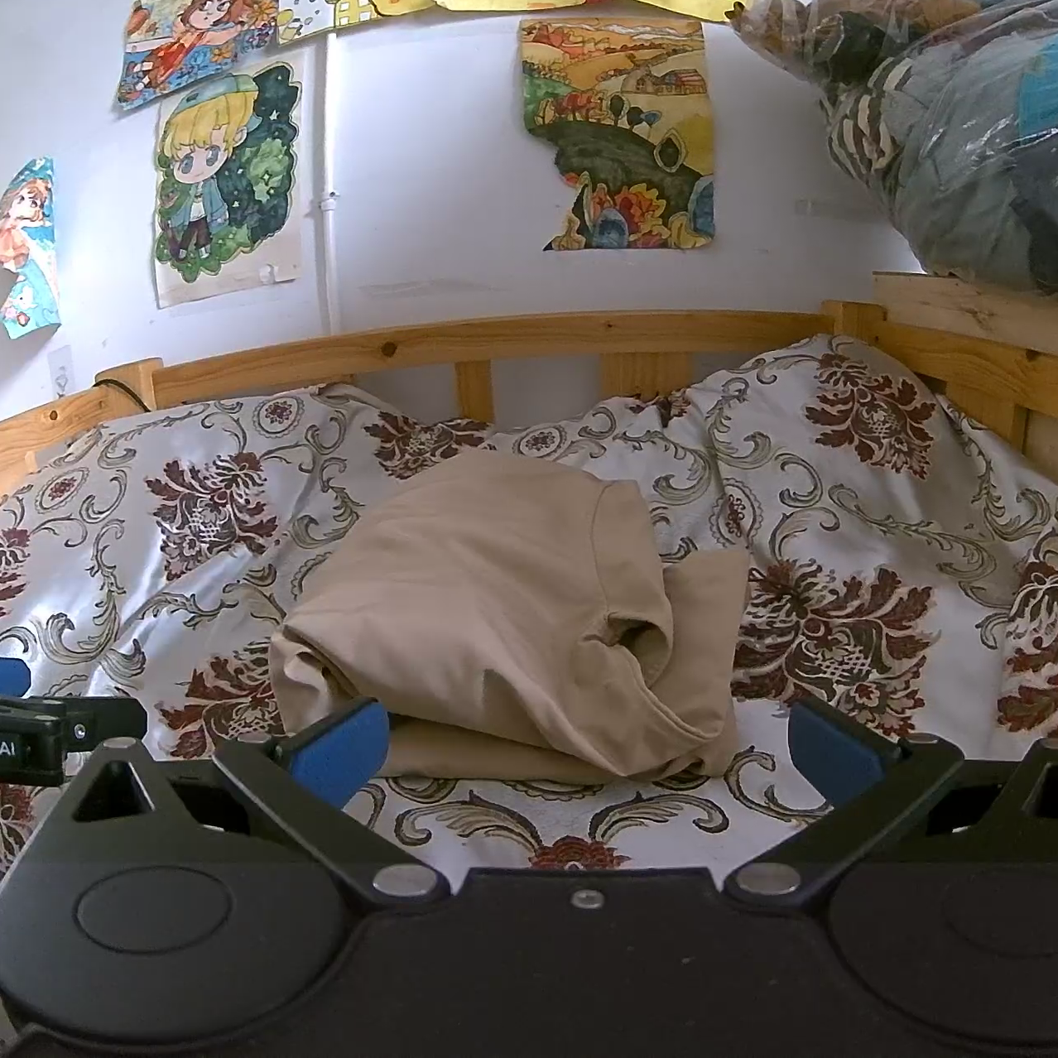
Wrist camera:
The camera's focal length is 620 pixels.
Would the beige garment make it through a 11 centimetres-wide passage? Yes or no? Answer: No
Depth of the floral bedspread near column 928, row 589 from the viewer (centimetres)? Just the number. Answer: 38.6
